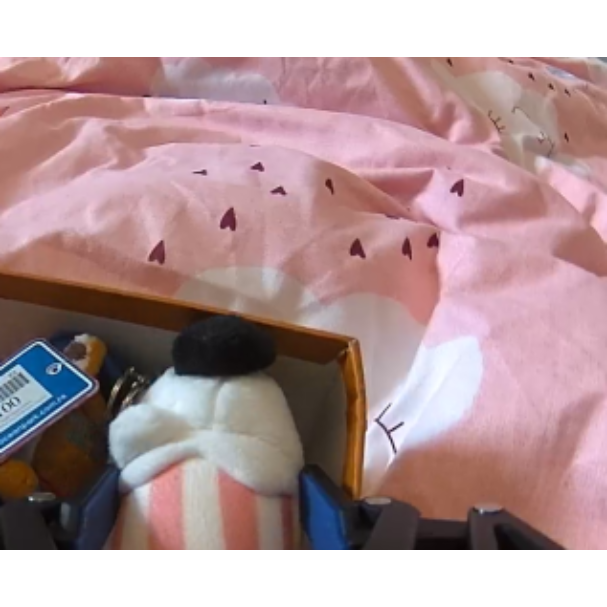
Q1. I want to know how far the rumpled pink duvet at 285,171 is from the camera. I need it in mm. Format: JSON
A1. {"result_mm": 339}

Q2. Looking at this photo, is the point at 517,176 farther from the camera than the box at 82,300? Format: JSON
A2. {"result": true}

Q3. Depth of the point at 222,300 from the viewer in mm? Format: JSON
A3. {"result_mm": 275}

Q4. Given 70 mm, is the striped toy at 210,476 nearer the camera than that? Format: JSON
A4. {"result": false}

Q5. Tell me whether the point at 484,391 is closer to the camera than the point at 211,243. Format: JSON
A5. {"result": true}

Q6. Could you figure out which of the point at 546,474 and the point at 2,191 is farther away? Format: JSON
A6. {"result": "point at 2,191"}

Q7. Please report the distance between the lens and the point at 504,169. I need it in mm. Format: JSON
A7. {"result_mm": 369}

